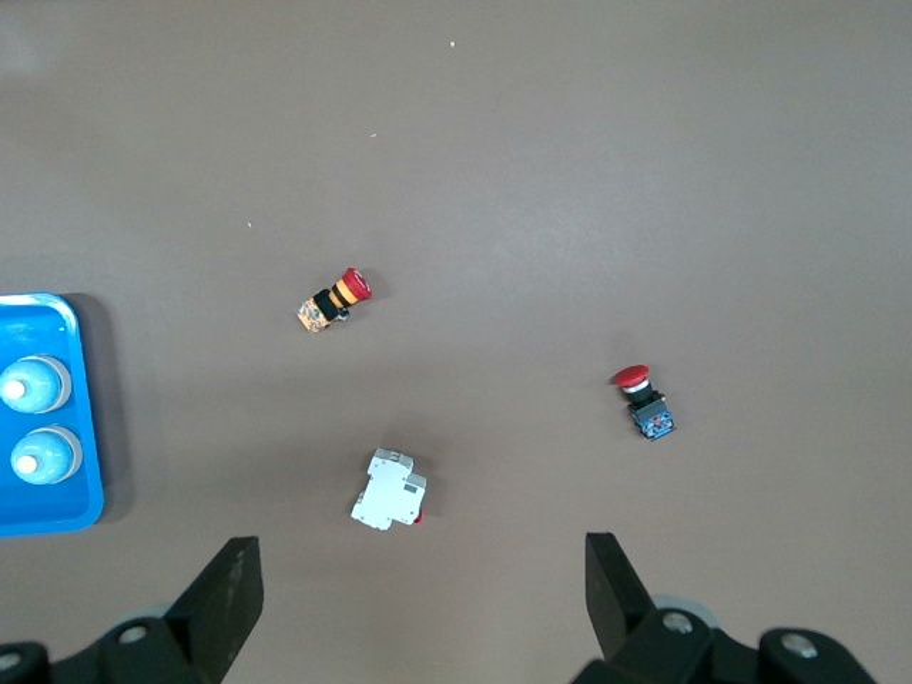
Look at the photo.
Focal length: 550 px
Compute the lateral displacement of the white plastic circuit breaker at (394,492) from the center of the fingertips.
Answer: That's 2.2 inches to the left.
Give the along-axis distance from the fingertip plane to the white plastic circuit breaker at (394,492).
Answer: 16.5 inches or so.
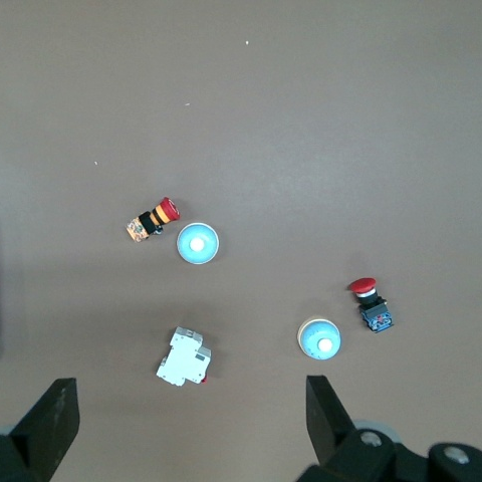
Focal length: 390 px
Compute the lateral displacement of the white plastic circuit breaker at (187,362) from the center of the fingertips.
Answer: That's 1.2 inches to the left.
Give the along-axis distance from the fingertip plane to the white plastic circuit breaker at (187,362).
Answer: 16.0 inches or so.
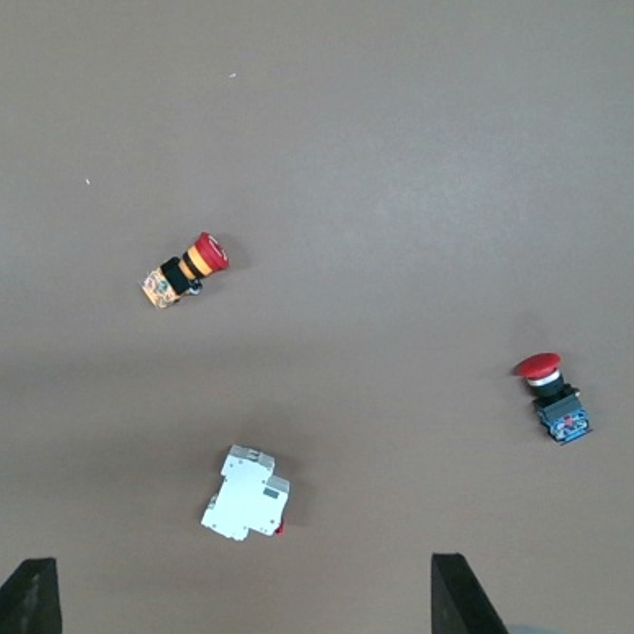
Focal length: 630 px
Give the along-axis distance from the fingertip plane to the white plastic circuit breaker at (252,497).
Answer: 16.1 inches or so.
